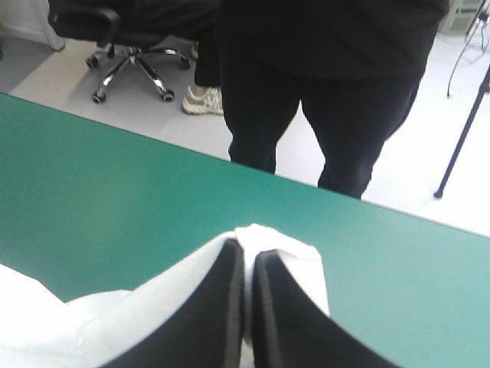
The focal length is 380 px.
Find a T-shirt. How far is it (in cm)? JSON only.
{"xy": [327, 38], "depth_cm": 61.6}
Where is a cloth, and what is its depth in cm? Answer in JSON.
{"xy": [353, 115], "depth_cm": 74.5}
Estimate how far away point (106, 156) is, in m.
0.593
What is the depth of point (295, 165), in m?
1.600
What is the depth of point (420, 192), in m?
1.504
